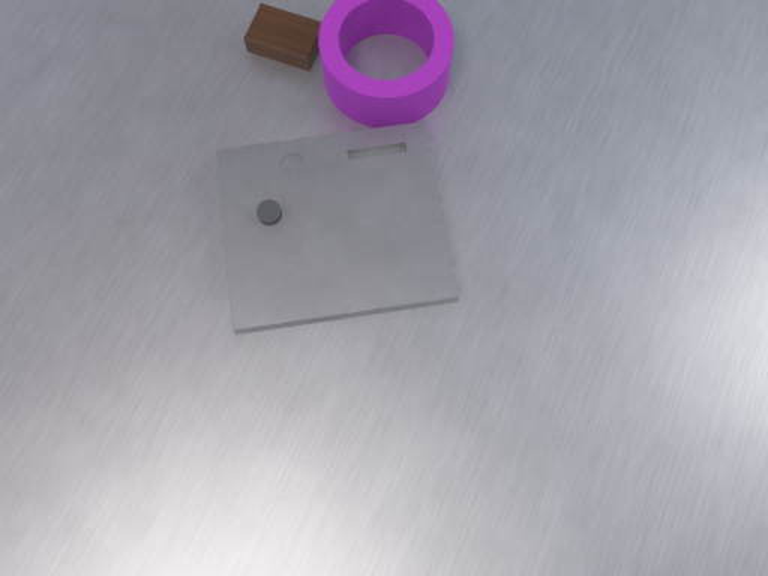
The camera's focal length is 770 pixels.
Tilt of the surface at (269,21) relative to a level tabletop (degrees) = 0
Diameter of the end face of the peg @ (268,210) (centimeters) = 1.9
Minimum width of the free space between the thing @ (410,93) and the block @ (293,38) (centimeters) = 0.7
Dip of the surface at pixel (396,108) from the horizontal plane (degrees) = 90
